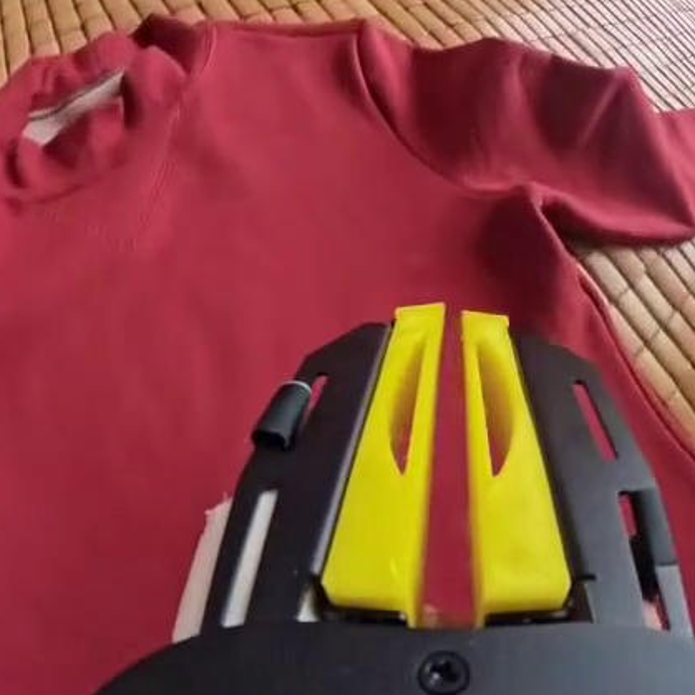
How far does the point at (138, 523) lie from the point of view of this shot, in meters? 0.242
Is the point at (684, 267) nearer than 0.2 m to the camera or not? no
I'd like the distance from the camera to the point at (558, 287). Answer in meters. 0.281
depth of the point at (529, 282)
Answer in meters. 0.289
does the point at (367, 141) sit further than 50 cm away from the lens no
